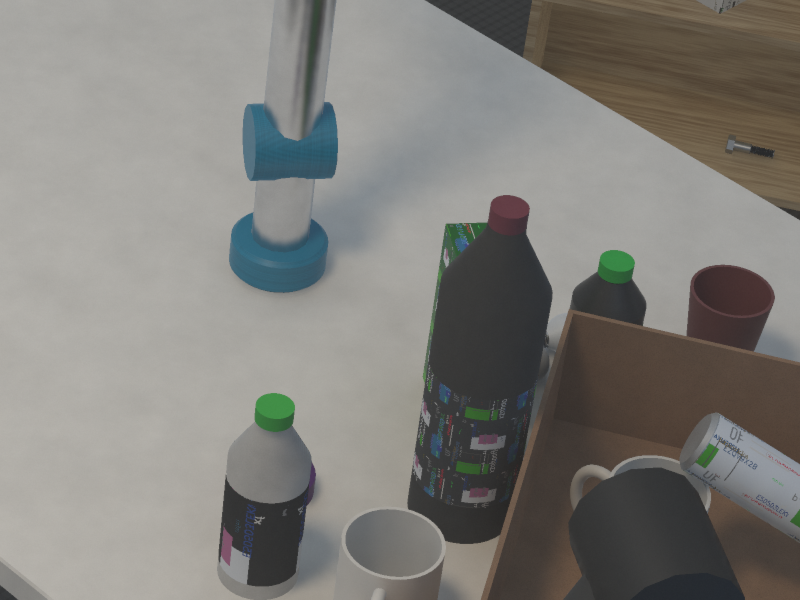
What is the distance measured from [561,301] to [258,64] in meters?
0.452

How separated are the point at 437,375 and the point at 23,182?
0.580 metres

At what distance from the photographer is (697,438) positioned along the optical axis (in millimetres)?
2128

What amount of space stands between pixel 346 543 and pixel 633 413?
34.0 centimetres

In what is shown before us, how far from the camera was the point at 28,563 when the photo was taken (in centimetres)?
213.3

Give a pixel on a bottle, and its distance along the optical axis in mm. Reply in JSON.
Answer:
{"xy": [481, 379], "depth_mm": 2097}

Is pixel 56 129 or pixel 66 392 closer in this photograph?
pixel 66 392

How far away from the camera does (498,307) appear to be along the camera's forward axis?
81.08 inches

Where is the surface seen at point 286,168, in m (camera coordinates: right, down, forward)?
(-0.099, -0.115, 2.360)

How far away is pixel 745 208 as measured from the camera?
103.13 inches

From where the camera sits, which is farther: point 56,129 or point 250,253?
point 56,129

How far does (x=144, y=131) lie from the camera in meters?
2.610

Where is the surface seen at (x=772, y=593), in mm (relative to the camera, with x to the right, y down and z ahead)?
(303, 239, 2195)

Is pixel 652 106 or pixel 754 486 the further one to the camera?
pixel 652 106

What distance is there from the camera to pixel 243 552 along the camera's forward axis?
2.101m

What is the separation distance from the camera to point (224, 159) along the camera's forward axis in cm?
258.9

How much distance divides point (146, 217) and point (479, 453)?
50.7 cm

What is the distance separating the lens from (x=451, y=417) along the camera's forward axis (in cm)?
212.9
